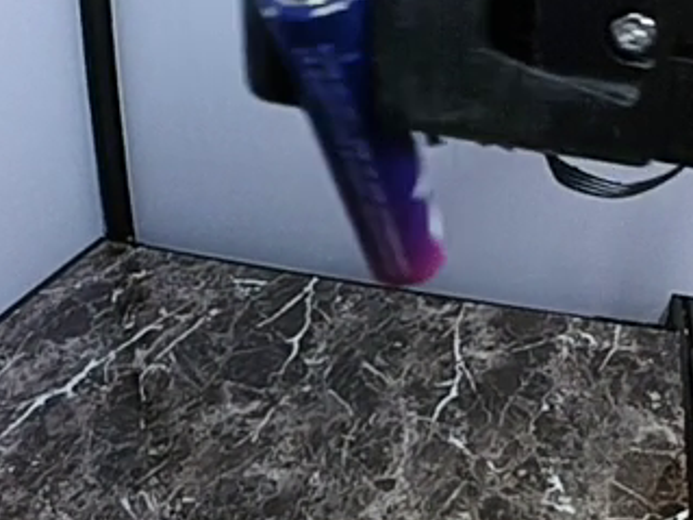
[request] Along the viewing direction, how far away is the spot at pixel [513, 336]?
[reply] Approx. 29.5 inches
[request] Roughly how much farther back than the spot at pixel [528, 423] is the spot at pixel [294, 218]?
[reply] Approx. 12.3 inches
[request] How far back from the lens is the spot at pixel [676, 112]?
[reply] Approx. 4.8 inches
